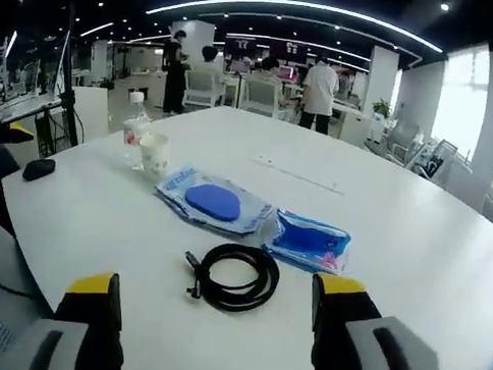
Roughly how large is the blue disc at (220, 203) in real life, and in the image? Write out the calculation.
Real span ~ 10.8 cm
Opposite edges: (187, 189), (239, 211)
Span in the image = sqrt((239 - 187)**2 + (211 - 189)**2) = 56 px
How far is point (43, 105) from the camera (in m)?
0.499
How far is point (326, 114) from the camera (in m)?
2.355
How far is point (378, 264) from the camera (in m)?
0.285
